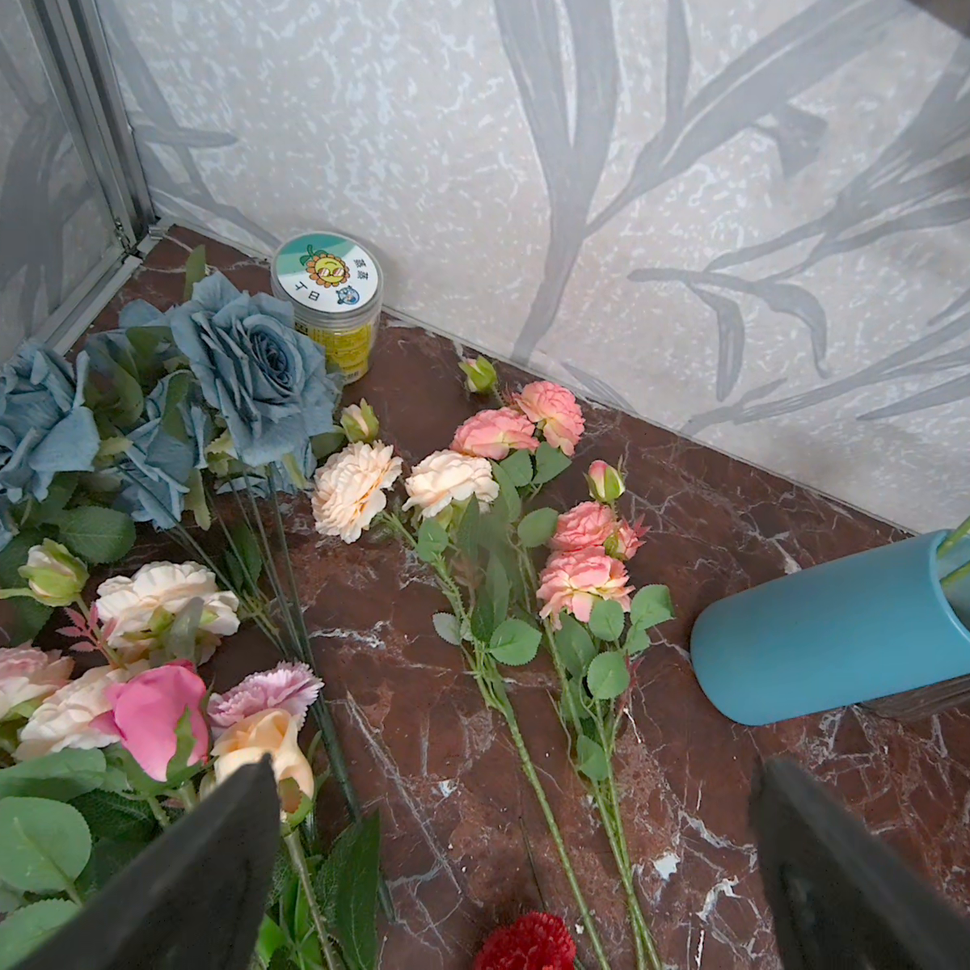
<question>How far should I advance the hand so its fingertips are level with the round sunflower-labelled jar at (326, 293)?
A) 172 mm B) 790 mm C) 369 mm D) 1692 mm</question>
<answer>C</answer>
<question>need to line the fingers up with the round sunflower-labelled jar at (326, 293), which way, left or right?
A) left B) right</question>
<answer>A</answer>
